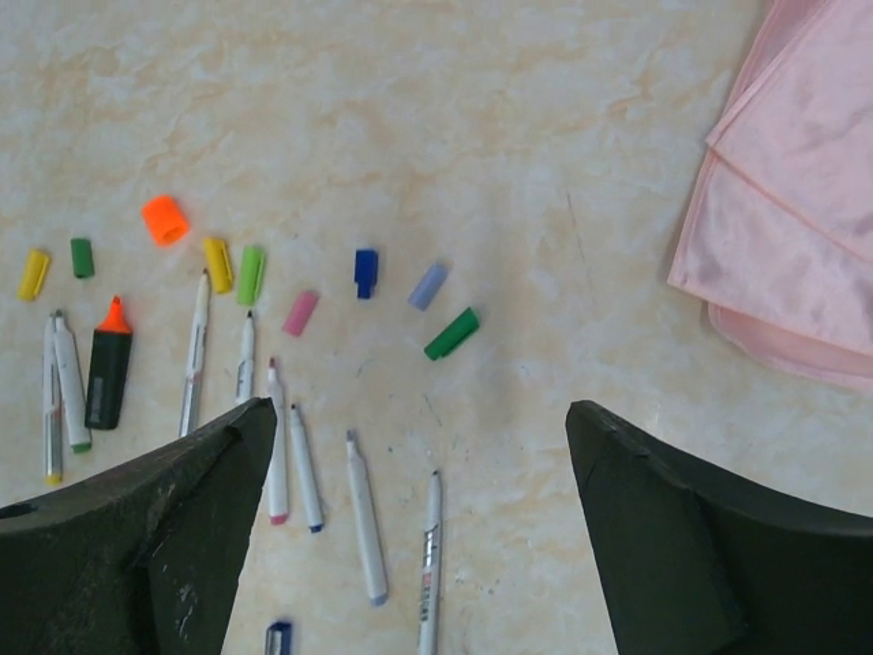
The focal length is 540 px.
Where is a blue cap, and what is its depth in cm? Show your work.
Position in the image: (367, 270)
Edges: (364, 299), (367, 249)
Apparent size = sqrt((367 - 364)^2 + (299 - 249)^2) = 50 px
Physical size ≈ 3.4 cm
Depth = focal length * physical size / apparent size = 540 * 3.4 / 50 = 36.7 cm
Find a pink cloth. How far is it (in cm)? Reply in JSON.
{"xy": [791, 205], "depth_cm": 32.0}
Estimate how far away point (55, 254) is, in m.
0.424
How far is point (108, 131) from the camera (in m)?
0.427
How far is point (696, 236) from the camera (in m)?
0.328
